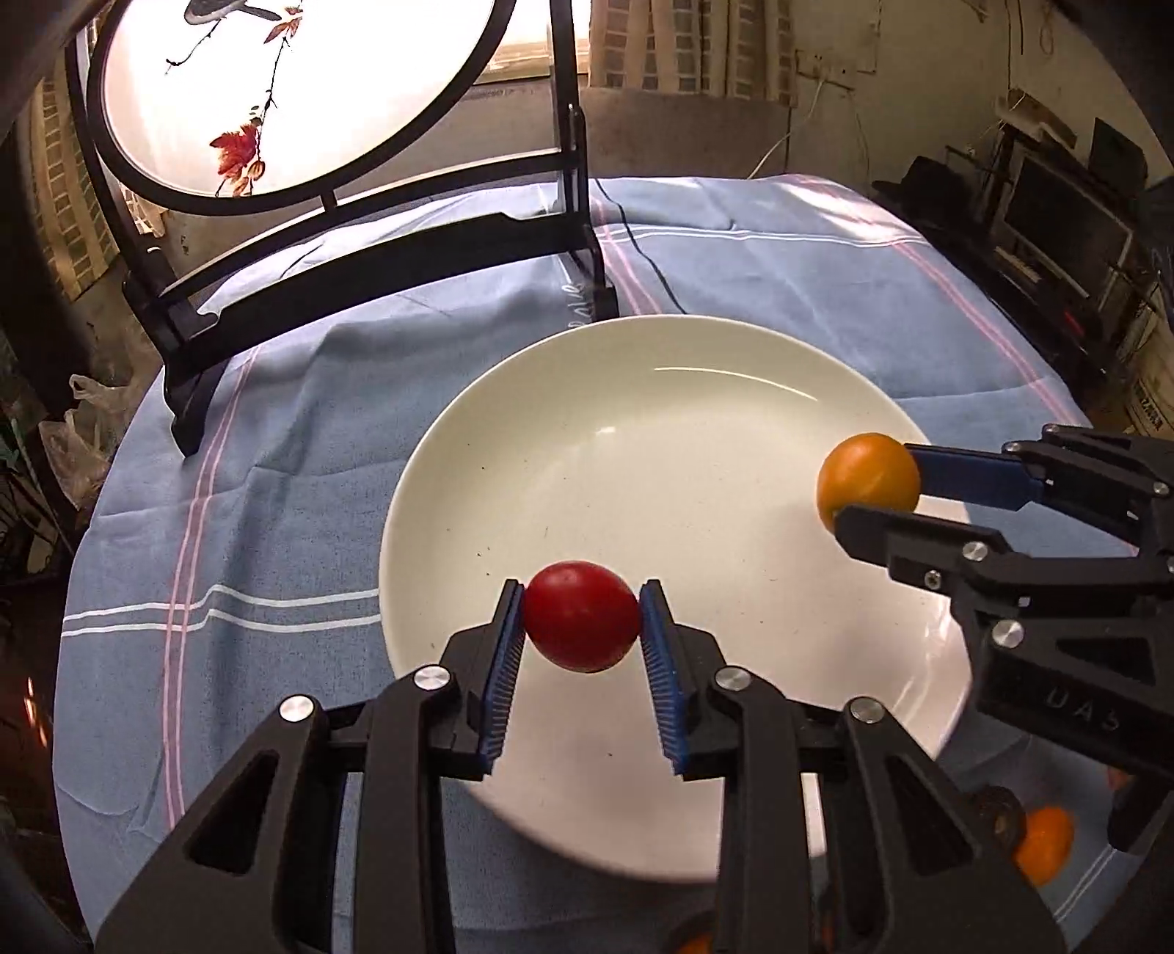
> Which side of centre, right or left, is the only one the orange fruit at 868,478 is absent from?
Left.
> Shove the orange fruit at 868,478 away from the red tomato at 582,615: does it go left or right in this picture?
Right.
